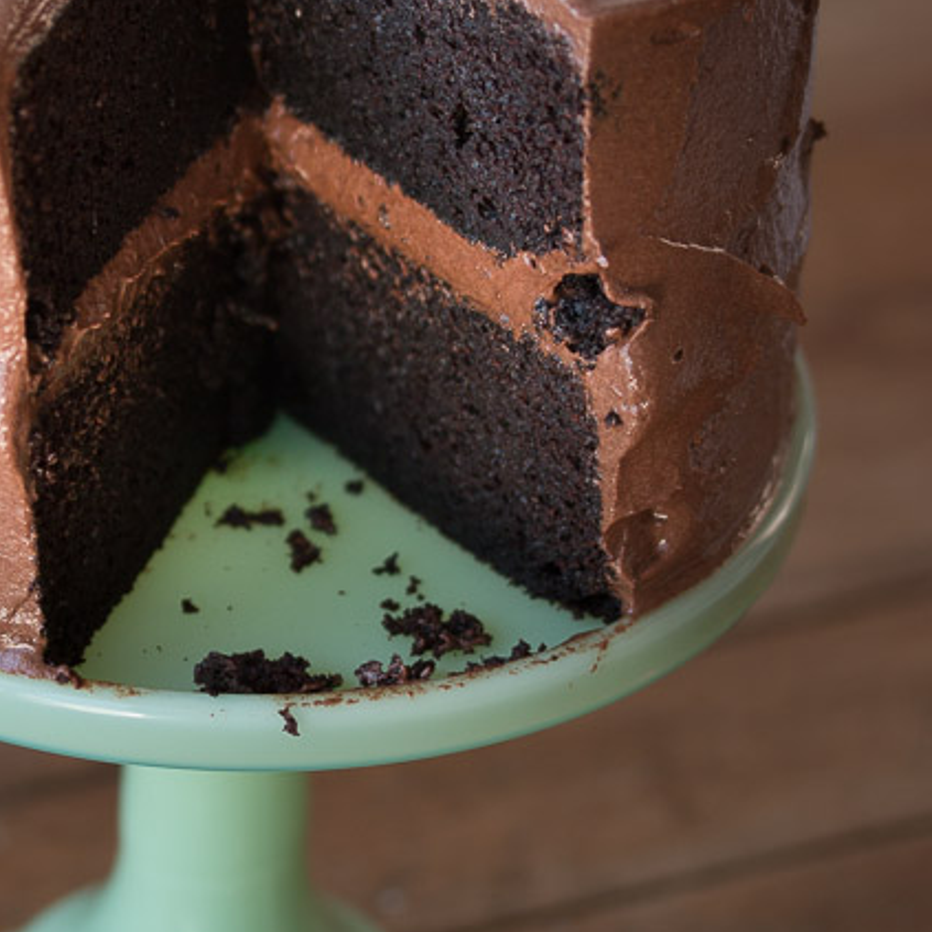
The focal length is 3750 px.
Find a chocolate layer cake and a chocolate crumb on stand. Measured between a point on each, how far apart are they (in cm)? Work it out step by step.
Chocolate layer cake: pixel (228, 98), depth ≈ 57.2 cm
Chocolate crumb on stand: pixel (258, 673), depth ≈ 53.3 cm
Gap across the image ≈ 8.6 cm
Depth gap = 57.2 − 53.3 = 3.9 cm
Straight-line distance = √(gap across the image² + depth gap²) = √(8.6² + 3.9²) = 9.4 cm
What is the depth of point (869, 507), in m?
0.785
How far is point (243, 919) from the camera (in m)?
0.623
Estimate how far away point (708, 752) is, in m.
0.732
